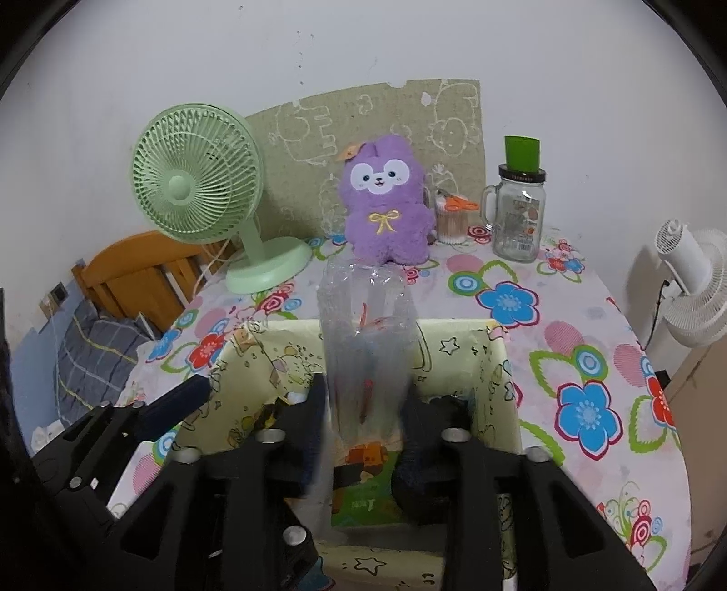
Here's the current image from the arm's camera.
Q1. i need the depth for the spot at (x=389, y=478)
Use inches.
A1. around 6.2 inches

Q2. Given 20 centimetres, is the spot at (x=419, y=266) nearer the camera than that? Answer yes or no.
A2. no

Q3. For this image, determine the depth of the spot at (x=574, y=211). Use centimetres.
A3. around 41.9 centimetres

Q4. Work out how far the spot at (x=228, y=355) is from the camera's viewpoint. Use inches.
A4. around 7.5 inches

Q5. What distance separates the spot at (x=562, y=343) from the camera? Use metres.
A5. around 0.248 metres

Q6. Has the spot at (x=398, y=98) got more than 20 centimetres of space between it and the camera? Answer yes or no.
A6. yes

